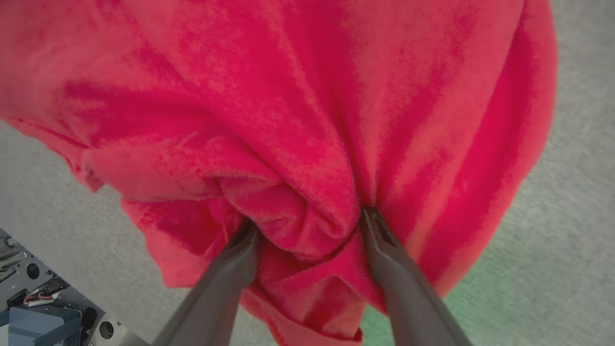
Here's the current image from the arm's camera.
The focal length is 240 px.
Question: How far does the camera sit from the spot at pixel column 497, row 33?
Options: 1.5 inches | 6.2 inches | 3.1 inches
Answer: 3.1 inches

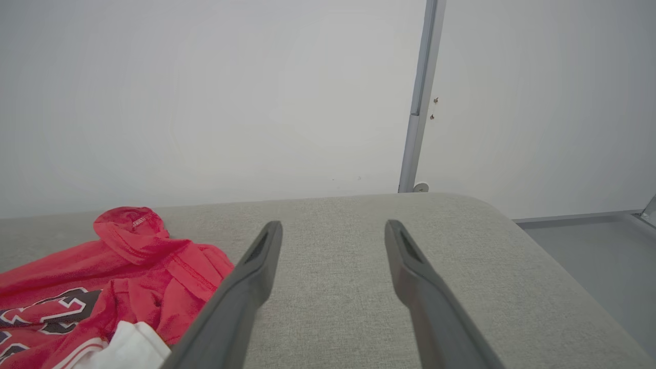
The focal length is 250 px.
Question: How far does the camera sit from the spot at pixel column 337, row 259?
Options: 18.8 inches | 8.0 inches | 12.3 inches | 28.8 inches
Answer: 12.3 inches

